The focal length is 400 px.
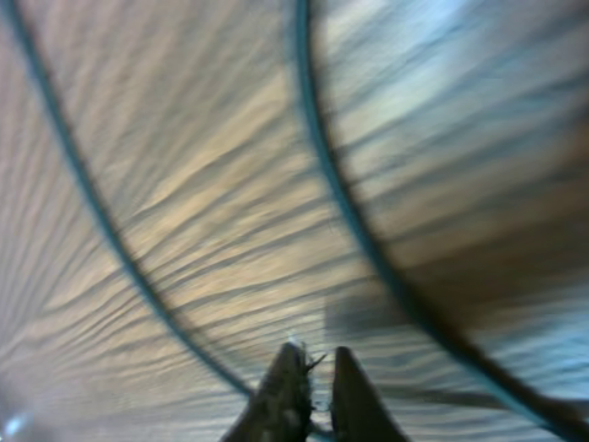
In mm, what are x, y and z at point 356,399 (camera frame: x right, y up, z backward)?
(10, -30, -66)

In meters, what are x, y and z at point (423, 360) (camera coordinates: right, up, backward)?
(0.032, -0.035, -0.096)

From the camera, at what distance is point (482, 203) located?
73mm

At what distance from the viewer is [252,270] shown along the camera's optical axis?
4.66 inches

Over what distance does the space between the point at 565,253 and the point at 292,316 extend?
0.072m

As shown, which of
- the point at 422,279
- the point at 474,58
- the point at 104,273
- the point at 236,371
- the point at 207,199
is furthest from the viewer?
the point at 104,273

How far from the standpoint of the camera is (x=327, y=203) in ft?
0.305

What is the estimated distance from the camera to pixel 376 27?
0.233 feet

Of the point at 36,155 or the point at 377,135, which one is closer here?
the point at 377,135

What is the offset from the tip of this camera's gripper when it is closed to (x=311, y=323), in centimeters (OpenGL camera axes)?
(-0.2, 0.5, -1.9)

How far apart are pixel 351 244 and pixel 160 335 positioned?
0.109 metres

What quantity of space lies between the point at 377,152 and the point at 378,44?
0.021 metres

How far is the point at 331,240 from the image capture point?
0.318 feet

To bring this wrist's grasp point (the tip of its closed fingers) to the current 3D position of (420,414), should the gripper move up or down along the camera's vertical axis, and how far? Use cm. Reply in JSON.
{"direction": "down", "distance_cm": 1.8}

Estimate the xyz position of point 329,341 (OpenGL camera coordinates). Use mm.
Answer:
(10, -34, -113)

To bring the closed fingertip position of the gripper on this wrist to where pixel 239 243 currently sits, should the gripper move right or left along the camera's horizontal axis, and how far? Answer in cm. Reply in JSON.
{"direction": "left", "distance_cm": 2.2}

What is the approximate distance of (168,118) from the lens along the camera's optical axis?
0.111m

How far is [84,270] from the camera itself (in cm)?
18.1

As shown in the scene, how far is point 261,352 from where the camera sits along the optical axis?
0.133 m

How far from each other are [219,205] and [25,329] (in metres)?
0.228

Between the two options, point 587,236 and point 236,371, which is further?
point 236,371

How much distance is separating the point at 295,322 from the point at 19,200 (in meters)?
0.148

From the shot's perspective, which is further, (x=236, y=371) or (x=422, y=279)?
(x=236, y=371)

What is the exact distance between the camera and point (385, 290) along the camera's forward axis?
0.308ft

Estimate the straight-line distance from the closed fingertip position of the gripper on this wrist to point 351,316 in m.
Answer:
0.015

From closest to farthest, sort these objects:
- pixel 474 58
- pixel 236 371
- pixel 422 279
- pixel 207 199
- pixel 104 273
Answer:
1. pixel 474 58
2. pixel 422 279
3. pixel 207 199
4. pixel 236 371
5. pixel 104 273

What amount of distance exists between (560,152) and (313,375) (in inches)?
3.65
